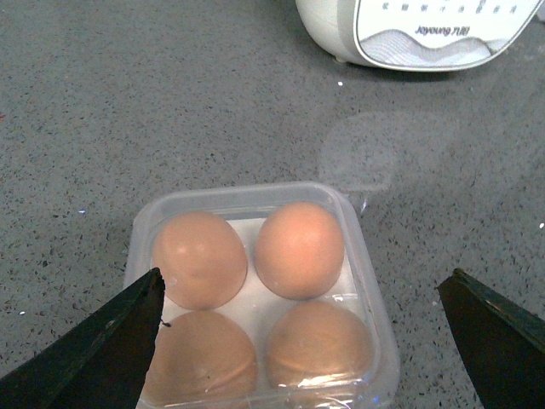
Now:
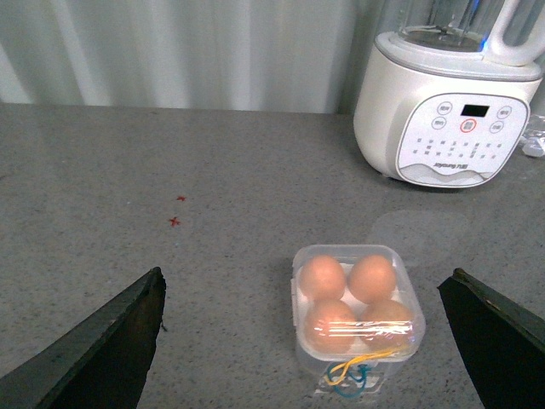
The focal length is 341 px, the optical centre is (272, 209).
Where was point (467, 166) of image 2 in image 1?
[468, 30]
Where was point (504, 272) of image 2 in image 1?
[522, 201]
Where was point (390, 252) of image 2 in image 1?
[331, 198]
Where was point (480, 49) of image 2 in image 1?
out of view
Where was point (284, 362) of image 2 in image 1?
out of view
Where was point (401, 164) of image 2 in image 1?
[362, 34]
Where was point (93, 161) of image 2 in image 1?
out of view
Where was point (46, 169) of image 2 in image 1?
out of view
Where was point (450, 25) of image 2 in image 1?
out of view
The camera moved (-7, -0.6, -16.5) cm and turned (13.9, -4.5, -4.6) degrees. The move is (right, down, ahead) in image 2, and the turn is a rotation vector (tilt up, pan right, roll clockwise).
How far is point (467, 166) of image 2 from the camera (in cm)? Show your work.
Same point in image 1: (468, 30)
Lens distortion: small
Corrected for the turn = (468, 30) rotated by (-13.9, 4.5, 4.6) degrees = (496, 135)
Disparity in y = 135 − 166 = -31 px
Pixels from centre = 135 − 209 = -74 px
Depth = (focal length × move down − pixels from centre × move ahead) ÷ disparity = (341 × (-0.6) − (-74) × (-16.5)) ÷ (-31) = (-204.6 − 1221) ÷ (-31) = -1425.6 ÷ (-31) = 46.0 cm
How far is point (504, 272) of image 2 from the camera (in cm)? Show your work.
Same point in image 1: (522, 201)
Lens distortion: small
Corrected for the turn = (522, 201) rotated by (-13.9, 4.5, 4.6) degrees = (571, 311)
Disparity in x = 571 − 504 = 67 px
Pixels from centre = 571 − 272 = 299 px
Depth = (focal length × move right − pixels from centre × move ahead) ÷ disparity = (341 × (-7) − 299 × (-16.5)) ÷ 67 = (-2387 − (-4933.5)) ÷ 67 = 2546.5 ÷ 67 = 38.0 cm
